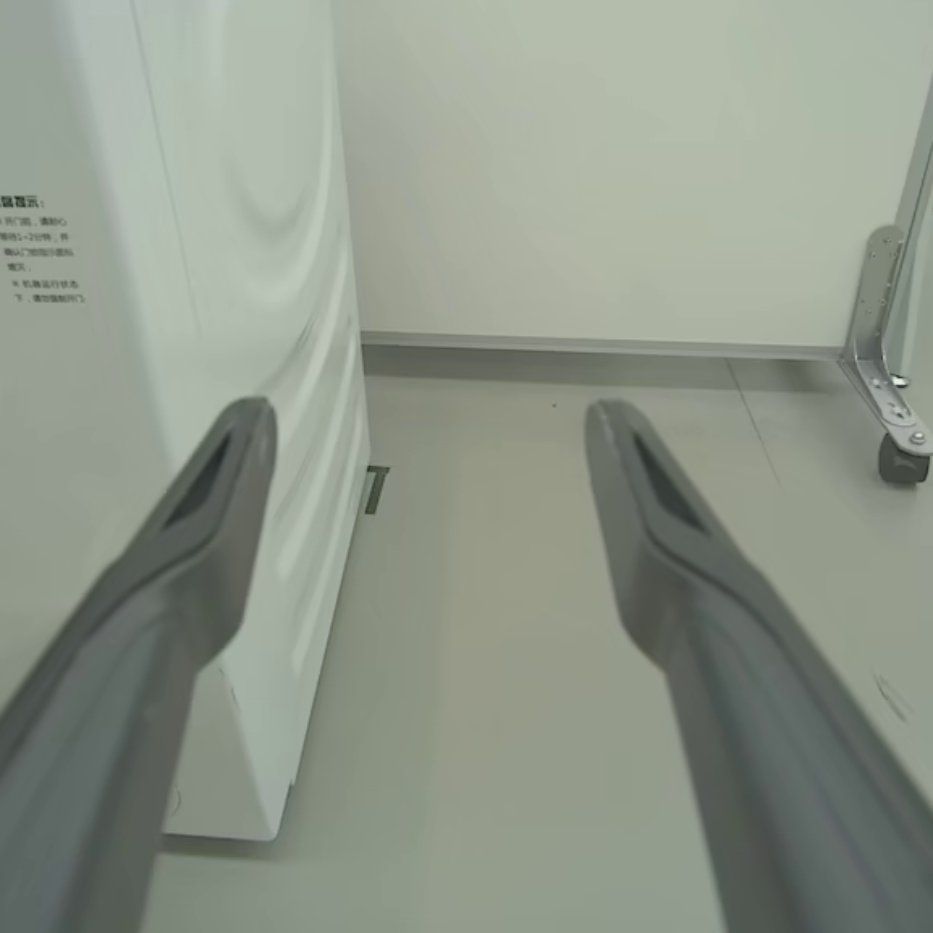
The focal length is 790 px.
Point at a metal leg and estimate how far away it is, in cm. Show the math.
Pixel: (912, 445)
Endpoints: (866, 250), (901, 482)
Size in the image = sqrt((901 - 866)^2 + (482 - 250)^2) = 235 px
Real size ≈ 26.3 cm
Depth = focal length * real size / size in the image = 790 * 26.3 / 235 = 88.4 cm
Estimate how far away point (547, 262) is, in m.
0.92
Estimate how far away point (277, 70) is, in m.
0.51
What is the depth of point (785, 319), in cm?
92.6
